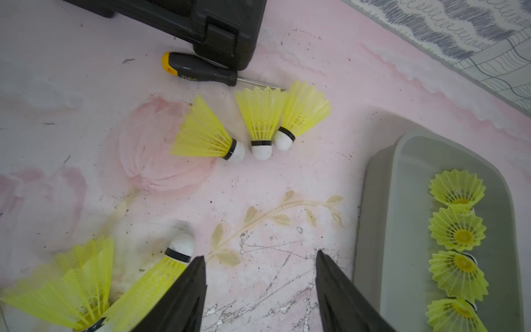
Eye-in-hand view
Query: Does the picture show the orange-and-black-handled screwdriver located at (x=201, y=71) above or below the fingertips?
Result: Above.
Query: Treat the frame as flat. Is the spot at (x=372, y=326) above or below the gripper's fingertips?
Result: Below.
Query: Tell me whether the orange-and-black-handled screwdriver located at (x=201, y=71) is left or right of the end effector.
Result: Left.
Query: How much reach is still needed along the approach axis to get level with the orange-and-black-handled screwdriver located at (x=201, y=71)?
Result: 18 centimetres.
